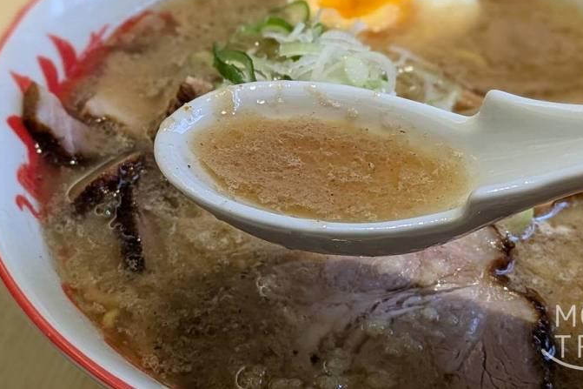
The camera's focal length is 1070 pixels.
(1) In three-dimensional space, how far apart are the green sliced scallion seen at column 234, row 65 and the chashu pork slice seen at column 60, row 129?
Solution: Around 43 millimetres.
